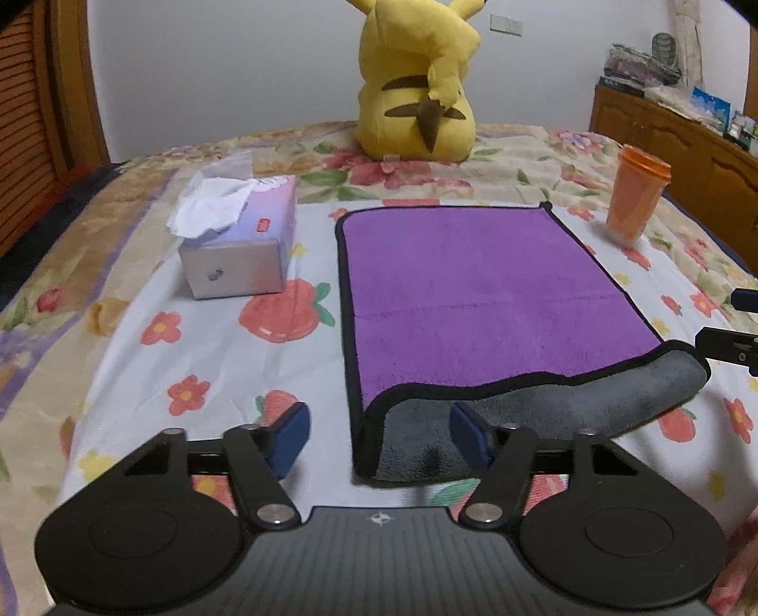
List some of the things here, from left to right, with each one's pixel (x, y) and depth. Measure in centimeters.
1. tissue box: [251, 256]; 27.3 cm
2. yellow Pikachu plush: [415, 56]; 48.5 cm
3. purple cloth mat: [463, 296]; 29.8 cm
4. orange plastic cup: [642, 177]; 32.6 cm

